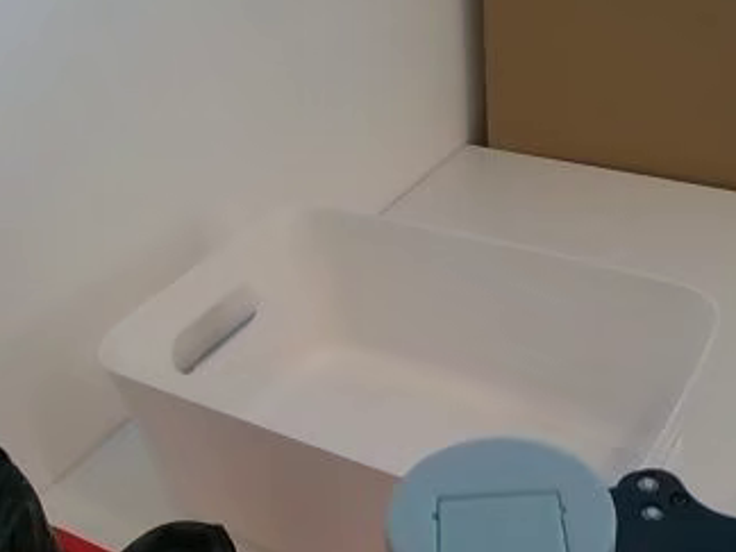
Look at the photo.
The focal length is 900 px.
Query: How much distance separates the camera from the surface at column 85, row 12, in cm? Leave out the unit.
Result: 52.9
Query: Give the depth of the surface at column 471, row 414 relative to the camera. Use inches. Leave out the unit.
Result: 22.4
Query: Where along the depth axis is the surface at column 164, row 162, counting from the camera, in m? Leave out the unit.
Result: 0.598
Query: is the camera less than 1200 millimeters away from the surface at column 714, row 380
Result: Yes
